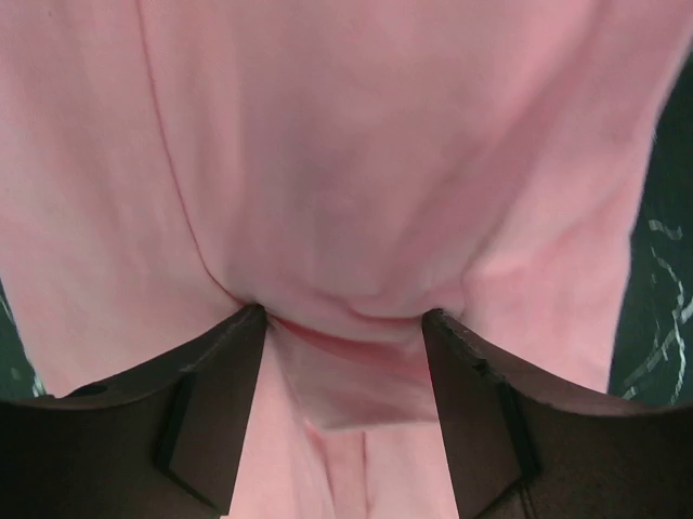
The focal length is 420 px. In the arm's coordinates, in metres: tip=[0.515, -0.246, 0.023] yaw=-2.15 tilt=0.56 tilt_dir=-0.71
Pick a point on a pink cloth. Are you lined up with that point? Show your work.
Pink cloth: at (352, 167)
Where the gripper would land: (342, 314)
Error right in the picture: about 0.002 m
Error up in the picture: about 0.052 m
Picture right, in the arm's axes = (cos(yaw), sin(yaw)) = (cos(-2.15), sin(-2.15)) = (-0.547, -0.837)
Picture up, in the arm's axes = (-sin(yaw), cos(yaw)) = (0.837, -0.547)
Move = error right * picture right + error up * picture up = 0.002 * (-0.547, -0.837) + 0.052 * (0.837, -0.547) = (0.042, -0.030) m
Target = tip + move = (0.515, -0.246) + (0.042, -0.030) = (0.557, -0.276) m
Distance to move = sqrt(0.042^2 + (-0.030)^2) = 0.052 m
Lined up (within 0.02 m)? 0.052 >= 0.02, so no
